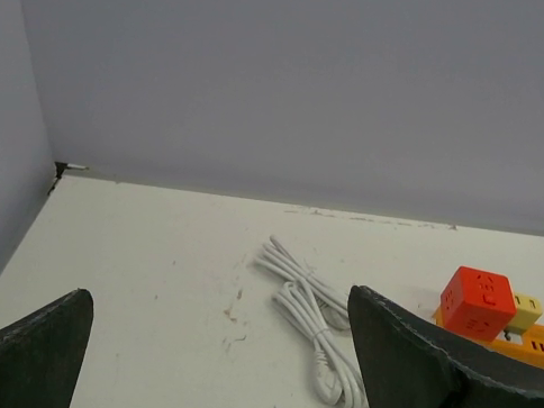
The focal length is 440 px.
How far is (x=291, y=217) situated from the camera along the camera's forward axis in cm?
70.3

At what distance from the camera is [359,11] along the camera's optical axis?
571mm

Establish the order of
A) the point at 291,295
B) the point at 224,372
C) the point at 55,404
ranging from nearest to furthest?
the point at 55,404, the point at 224,372, the point at 291,295

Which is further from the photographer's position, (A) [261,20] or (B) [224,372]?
(A) [261,20]

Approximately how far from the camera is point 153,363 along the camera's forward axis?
0.475 m

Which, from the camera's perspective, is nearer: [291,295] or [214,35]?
[291,295]

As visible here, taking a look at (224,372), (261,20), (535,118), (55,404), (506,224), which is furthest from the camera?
(506,224)

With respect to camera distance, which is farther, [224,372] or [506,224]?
[506,224]

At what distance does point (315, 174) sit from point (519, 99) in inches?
12.17

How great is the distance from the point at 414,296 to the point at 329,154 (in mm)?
250

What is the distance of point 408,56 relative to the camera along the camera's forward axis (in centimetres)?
60.6

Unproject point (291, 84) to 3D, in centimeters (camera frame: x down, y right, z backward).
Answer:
(-16.9, 2.7, -63.5)

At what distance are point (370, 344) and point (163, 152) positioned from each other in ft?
2.084

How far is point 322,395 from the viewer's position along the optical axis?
1.519 ft

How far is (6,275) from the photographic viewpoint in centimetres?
53.4

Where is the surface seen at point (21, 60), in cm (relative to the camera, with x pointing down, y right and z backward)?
(-20.0, -34.7, -59.1)

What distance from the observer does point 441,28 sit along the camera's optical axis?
581mm

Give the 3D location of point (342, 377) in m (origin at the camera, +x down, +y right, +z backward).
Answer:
(0.182, 0.074, -0.457)

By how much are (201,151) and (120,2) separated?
0.242 metres

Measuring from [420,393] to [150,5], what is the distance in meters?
0.595

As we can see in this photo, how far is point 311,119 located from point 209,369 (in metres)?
0.386

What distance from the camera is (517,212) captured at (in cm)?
77.0

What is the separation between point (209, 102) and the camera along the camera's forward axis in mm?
656
